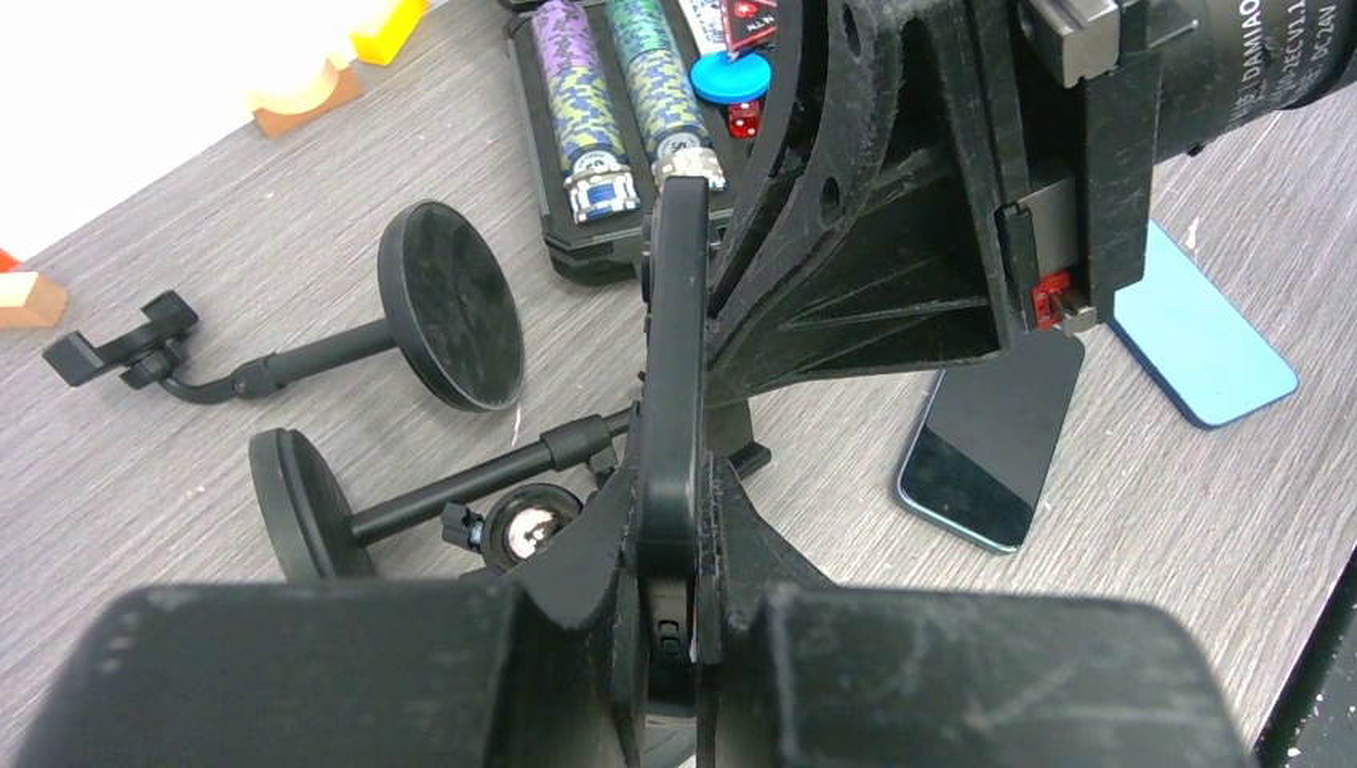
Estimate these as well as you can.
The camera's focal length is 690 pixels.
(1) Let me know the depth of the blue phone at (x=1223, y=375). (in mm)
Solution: 396 millimetres
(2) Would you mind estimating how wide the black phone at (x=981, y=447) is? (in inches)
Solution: 2.8 inches
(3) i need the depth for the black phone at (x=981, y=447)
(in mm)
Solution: 376 millimetres
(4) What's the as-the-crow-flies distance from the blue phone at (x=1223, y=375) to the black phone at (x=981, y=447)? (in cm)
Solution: 15.6 centimetres
